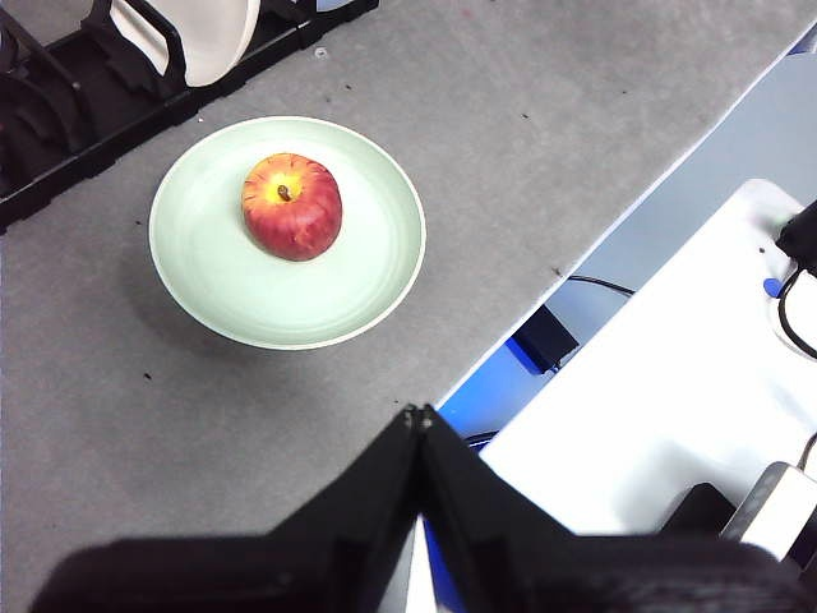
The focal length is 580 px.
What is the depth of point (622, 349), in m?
0.459
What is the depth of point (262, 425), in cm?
39.7
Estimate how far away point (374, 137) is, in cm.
50.2
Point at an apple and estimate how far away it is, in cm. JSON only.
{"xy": [290, 197], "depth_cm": 39.9}
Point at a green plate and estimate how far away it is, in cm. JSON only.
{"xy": [259, 299], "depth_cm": 42.6}
